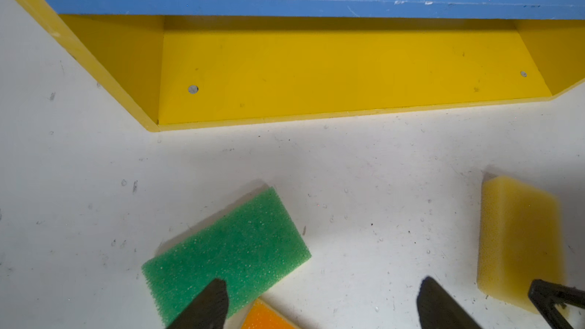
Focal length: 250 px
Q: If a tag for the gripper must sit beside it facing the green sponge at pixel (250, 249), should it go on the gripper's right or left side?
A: left
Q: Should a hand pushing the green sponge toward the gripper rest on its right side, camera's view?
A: no
